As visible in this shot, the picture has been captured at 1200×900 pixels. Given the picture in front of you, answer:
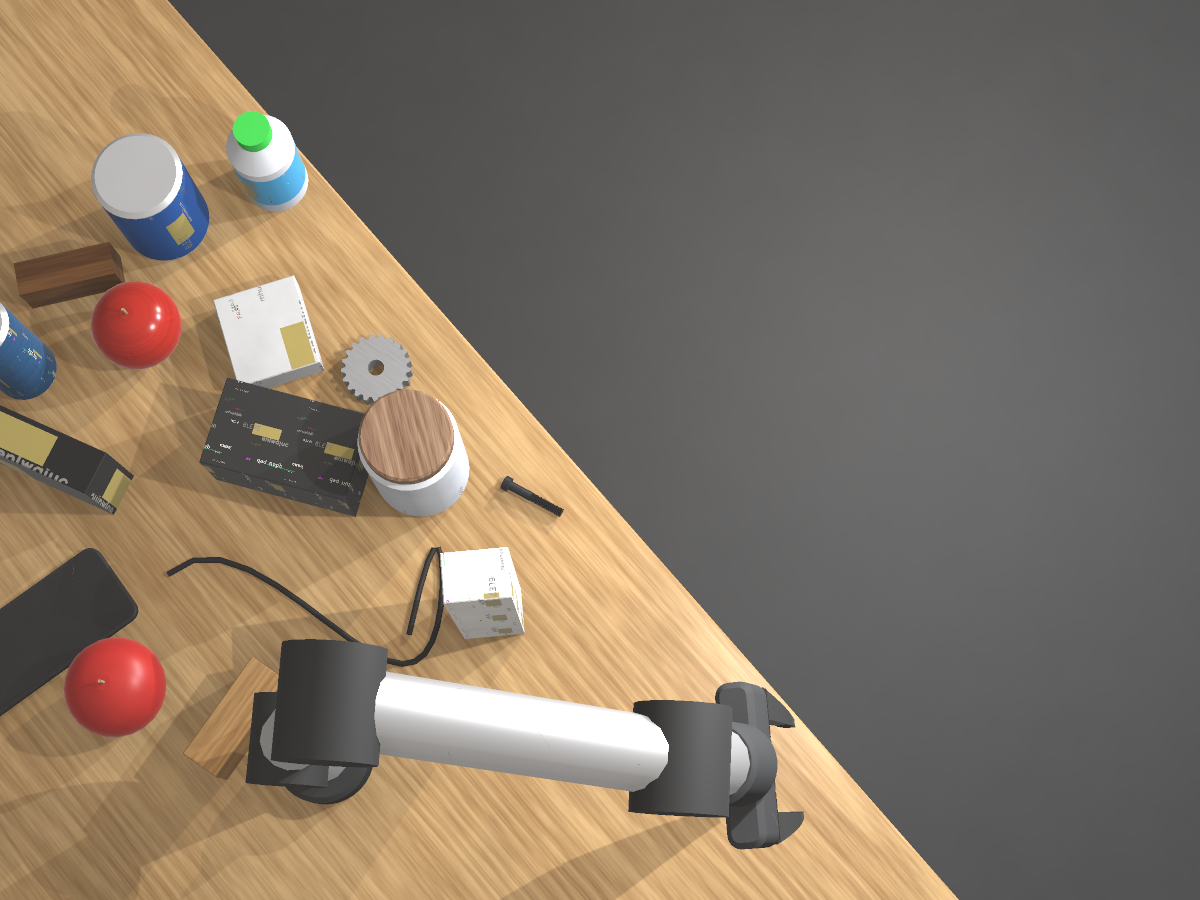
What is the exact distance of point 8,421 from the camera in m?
1.44

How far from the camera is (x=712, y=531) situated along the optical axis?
2.25m

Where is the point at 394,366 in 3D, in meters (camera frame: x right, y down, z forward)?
(-0.173, -0.070, 1.526)

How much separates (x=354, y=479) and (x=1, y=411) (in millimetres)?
284

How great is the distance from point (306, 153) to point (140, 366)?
922 mm

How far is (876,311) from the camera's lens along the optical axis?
91.24 inches

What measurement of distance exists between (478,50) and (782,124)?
413 mm

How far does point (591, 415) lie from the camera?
2.29 metres

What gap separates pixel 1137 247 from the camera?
2.33m

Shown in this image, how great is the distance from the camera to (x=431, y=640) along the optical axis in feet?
4.87

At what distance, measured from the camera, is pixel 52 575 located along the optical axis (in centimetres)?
149.4

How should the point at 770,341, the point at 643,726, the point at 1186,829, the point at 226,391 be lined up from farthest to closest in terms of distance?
the point at 770,341 → the point at 1186,829 → the point at 226,391 → the point at 643,726

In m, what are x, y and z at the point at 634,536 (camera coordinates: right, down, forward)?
(0.029, 0.072, 1.507)

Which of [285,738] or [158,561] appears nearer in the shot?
[285,738]

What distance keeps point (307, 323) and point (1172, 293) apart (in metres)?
1.26

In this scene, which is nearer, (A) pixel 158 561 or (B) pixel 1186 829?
(A) pixel 158 561

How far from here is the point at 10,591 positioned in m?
1.50
